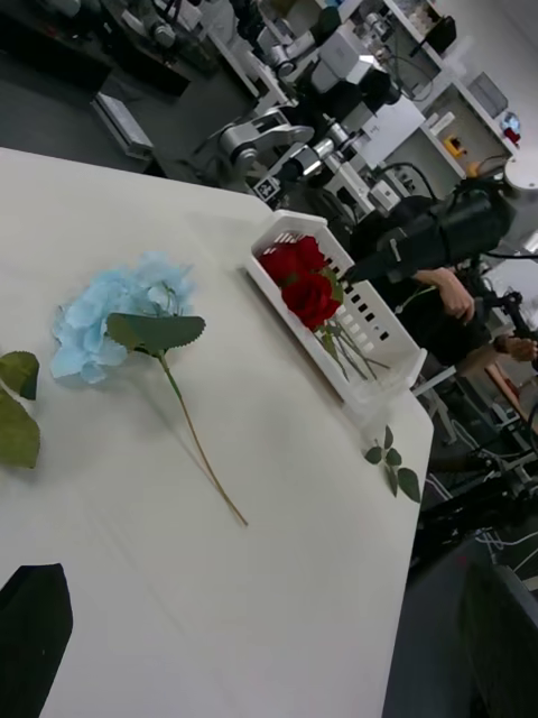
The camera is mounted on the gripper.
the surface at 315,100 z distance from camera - 211 cm
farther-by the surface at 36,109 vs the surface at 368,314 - 110 cm
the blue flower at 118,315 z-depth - 35 cm
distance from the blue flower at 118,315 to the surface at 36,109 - 227 cm
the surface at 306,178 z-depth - 221 cm
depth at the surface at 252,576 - 41 cm
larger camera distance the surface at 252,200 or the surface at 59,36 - The surface at 59,36
